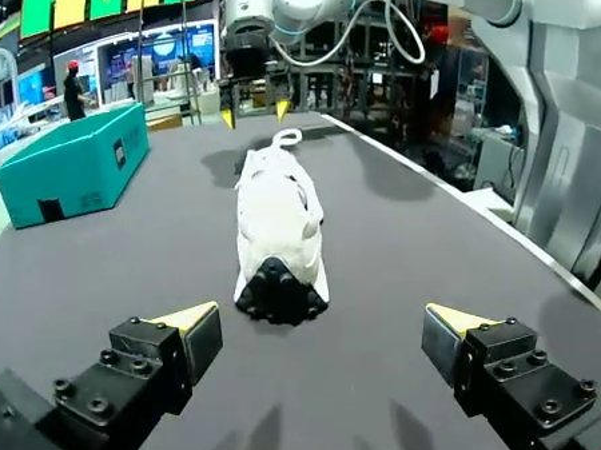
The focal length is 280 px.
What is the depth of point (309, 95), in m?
2.519
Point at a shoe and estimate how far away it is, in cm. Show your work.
Position in the image: (281, 289)
Edges: (238, 227), (319, 227)
Span in the image = 319 - 238 = 81 px
Actual span: about 6.8 cm
Distance from the camera = focal length * actual span / span in the image = 280 * 6.8 / 81 = 23.5 cm
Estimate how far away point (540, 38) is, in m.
0.373
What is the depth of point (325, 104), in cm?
267.8
